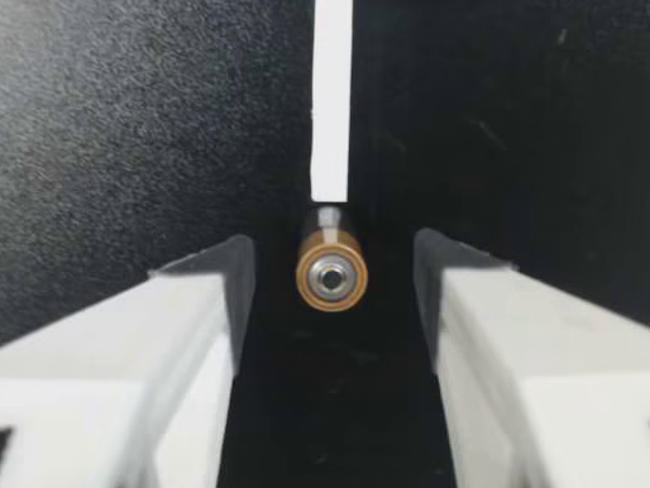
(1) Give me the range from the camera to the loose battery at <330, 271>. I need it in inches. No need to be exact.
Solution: 6 inches or so.
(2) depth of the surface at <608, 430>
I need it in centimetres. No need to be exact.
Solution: Estimated at 6 centimetres.
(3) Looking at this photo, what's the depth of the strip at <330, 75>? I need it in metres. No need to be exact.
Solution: Roughly 0.20 metres from the viewpoint.
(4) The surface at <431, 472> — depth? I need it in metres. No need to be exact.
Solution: Its depth is about 0.22 metres.
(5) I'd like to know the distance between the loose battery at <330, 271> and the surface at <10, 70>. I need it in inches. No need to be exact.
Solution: My estimate is 4 inches.
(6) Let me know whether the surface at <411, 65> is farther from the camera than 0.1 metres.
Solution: Yes.
